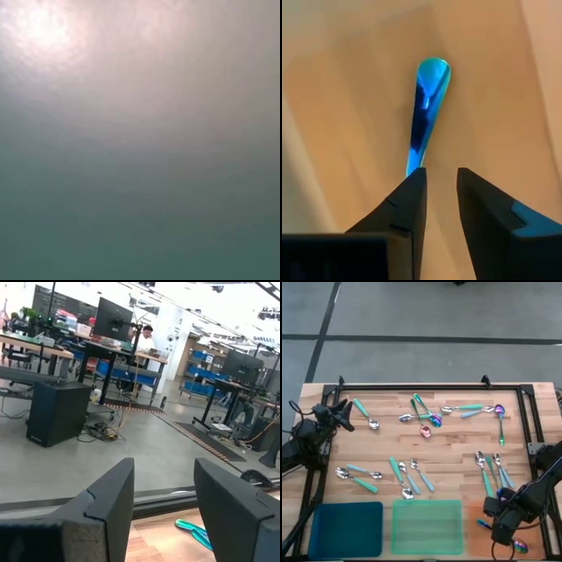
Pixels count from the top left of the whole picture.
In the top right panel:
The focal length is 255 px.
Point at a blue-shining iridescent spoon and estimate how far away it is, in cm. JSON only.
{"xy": [428, 105], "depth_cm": 14.6}
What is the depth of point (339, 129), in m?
0.18
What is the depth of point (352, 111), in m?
0.17
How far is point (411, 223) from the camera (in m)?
0.06
